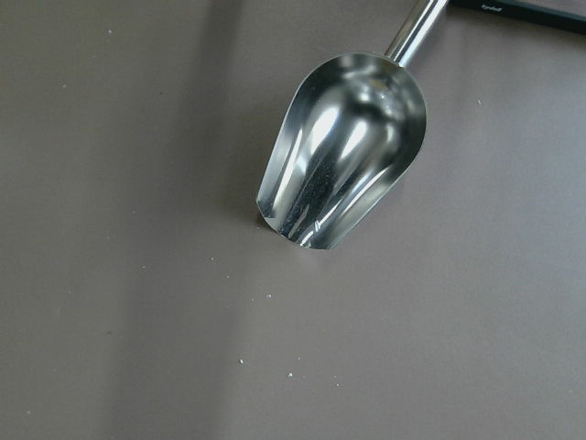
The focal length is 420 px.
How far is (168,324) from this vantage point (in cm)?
33.3

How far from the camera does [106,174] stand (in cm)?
33.6

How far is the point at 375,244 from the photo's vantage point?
33.5cm

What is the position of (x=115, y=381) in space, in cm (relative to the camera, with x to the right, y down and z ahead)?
(-14.0, 12.8, 33.2)

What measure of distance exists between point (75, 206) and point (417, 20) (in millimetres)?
290

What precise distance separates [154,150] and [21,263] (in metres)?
0.14

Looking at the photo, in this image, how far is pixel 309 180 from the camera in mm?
314

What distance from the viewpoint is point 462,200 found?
0.34m

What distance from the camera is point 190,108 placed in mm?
338

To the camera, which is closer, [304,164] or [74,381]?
[304,164]

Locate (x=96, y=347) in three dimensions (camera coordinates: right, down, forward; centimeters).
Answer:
(-15.5, 10.2, 33.3)

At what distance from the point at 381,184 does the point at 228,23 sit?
17.9 centimetres

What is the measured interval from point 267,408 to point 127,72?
288mm

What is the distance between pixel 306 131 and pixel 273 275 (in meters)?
0.11

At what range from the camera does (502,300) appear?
334 millimetres

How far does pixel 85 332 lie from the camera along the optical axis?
13.11 inches

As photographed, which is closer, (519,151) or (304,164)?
(304,164)

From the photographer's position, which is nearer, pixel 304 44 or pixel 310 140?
pixel 310 140

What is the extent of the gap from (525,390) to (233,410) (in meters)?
0.23

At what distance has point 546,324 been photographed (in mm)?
333

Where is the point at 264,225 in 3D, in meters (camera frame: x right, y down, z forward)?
(-0.024, 0.006, 0.335)
